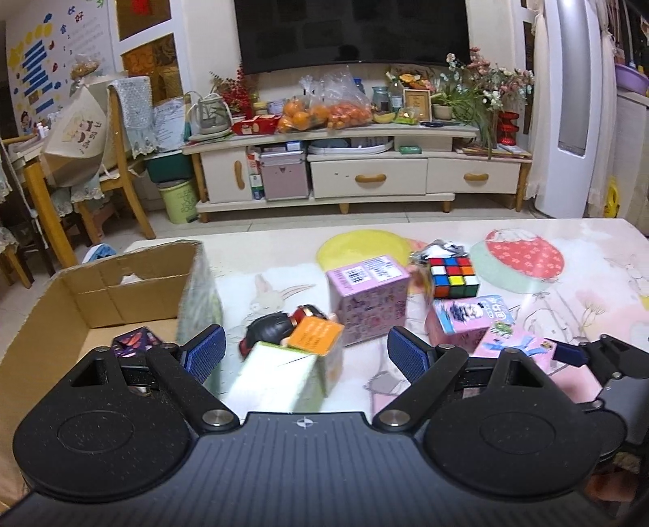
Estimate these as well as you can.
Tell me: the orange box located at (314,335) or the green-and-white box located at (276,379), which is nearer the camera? The green-and-white box sits closer.
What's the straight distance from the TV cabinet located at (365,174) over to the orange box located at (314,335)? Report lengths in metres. roughly 1.179 m
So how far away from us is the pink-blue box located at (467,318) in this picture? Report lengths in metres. Roughly 0.249 m from the viewpoint.
